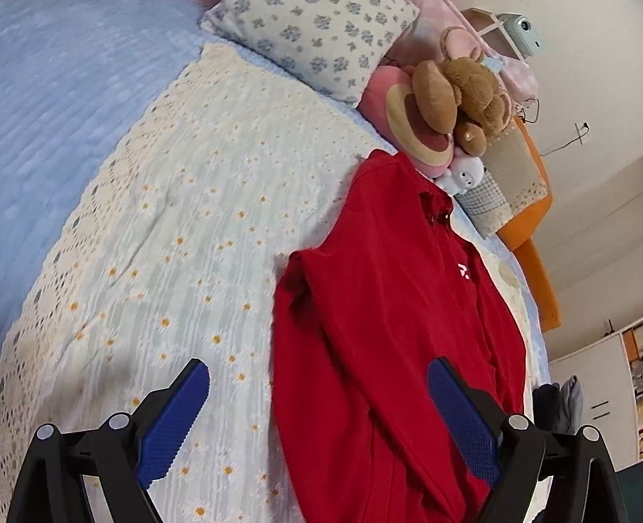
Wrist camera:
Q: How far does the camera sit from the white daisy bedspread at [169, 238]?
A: The depth of the white daisy bedspread at [169, 238] is 7.7 inches.
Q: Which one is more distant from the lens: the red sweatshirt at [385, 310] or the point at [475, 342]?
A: Of the pair the red sweatshirt at [385, 310] and the point at [475, 342], the one farther out is the point at [475, 342].
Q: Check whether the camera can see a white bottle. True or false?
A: false
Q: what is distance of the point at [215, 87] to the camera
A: The distance between the lens and the point at [215, 87] is 12.0 inches.
